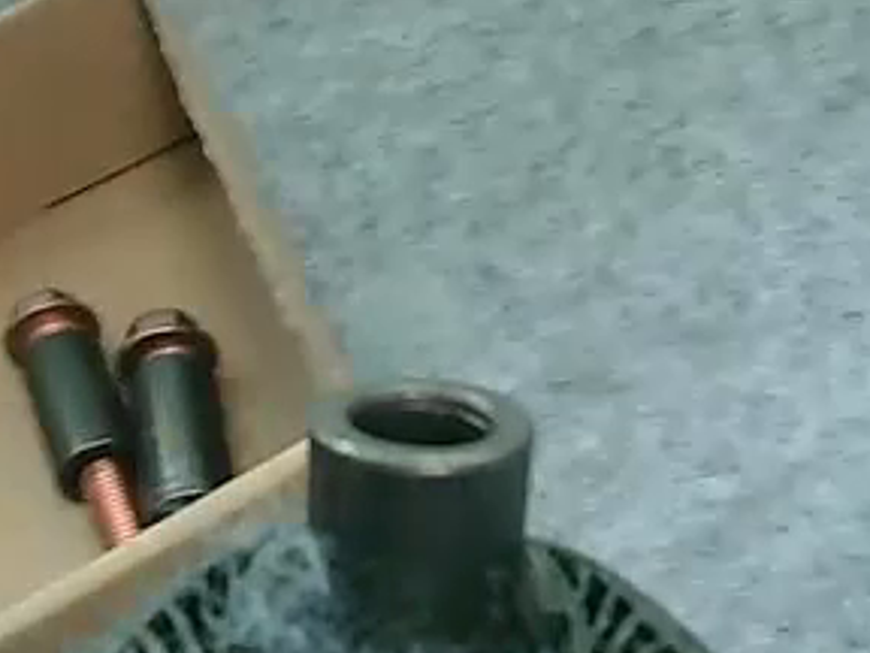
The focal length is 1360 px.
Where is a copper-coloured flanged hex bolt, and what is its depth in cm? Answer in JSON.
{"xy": [49, 334], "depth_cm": 28.8}
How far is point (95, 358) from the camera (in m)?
0.283
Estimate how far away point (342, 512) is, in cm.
10.4
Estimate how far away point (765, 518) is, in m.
0.233
